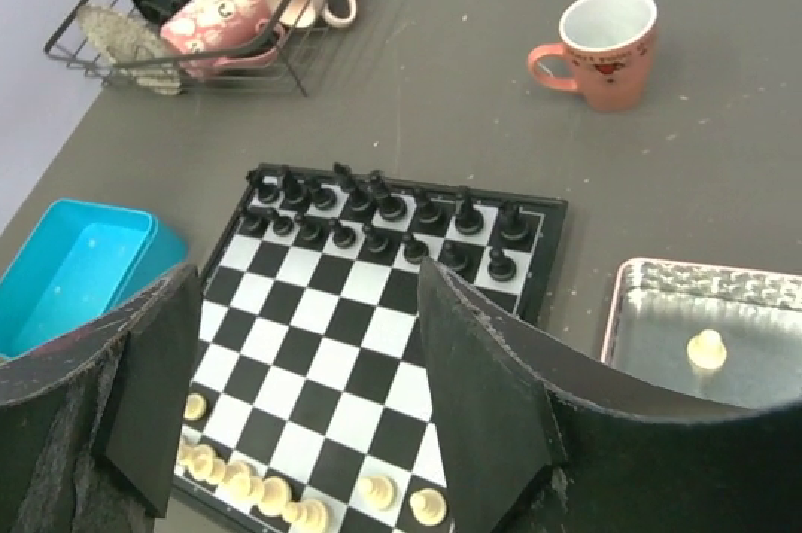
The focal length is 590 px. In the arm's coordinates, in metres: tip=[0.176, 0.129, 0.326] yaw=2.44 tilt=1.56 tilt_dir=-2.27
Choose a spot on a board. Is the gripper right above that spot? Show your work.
Board: pixel (310, 375)
Spot straight below the gripper: (516, 507)
Gap right in the picture ~ -0.137 m
Gap up in the picture ~ 0.104 m
Picture right, in the arm's axes = (cos(yaw), sin(yaw)) = (cos(2.44), sin(2.44)) = (-0.764, 0.645)
Picture up, in the arm's axes = (-sin(yaw), cos(yaw)) = (-0.645, -0.764)
Move = gap right * picture right + gap up * picture up = -0.137 * (-0.764, 0.645) + 0.104 * (-0.645, -0.764) = (0.038, -0.168) m
New position = tip + move = (0.176, 0.129) + (0.038, -0.168) = (0.214, -0.039) m
Distance to move = sqrt(0.038**2 + (-0.168)**2) = 0.172 m
Lined up (within 0.02 m)? 0.172 >= 0.02, so no
